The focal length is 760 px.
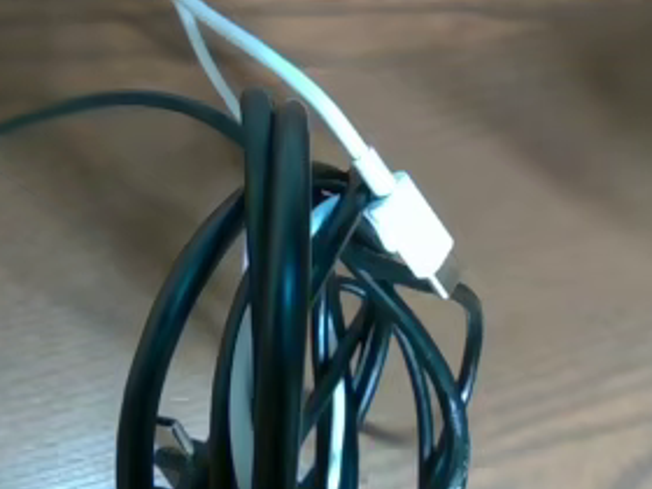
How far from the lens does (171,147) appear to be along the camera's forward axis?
275mm

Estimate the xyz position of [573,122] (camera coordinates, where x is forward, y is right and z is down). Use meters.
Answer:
(0.333, 0.105, -0.052)

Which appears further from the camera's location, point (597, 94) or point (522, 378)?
point (597, 94)

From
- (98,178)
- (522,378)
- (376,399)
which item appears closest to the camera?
(98,178)

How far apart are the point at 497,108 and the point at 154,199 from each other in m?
0.147

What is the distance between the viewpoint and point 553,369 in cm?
32.0

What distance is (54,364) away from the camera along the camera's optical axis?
0.255m

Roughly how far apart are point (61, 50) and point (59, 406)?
12.6cm

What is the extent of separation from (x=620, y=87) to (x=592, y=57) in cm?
1.9

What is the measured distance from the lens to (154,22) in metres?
0.278

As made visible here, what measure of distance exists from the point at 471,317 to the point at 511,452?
0.198 feet

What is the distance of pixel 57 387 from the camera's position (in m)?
0.255

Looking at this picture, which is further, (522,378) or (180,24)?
(522,378)

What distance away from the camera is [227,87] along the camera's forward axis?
28.4 cm

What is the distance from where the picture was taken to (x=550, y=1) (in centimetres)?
33.5

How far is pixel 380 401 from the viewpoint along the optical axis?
294 millimetres

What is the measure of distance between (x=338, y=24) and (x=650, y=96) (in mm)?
147

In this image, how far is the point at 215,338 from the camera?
275 mm

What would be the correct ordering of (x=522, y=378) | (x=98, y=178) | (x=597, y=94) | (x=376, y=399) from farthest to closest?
(x=597, y=94) > (x=522, y=378) > (x=376, y=399) > (x=98, y=178)

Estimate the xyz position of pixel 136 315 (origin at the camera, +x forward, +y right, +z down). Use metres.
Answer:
(0.266, -0.068, 0.026)

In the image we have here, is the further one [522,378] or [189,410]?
[522,378]

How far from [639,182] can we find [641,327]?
63 millimetres

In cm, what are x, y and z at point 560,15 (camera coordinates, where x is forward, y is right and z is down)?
(33.6, 9.9, -9.8)
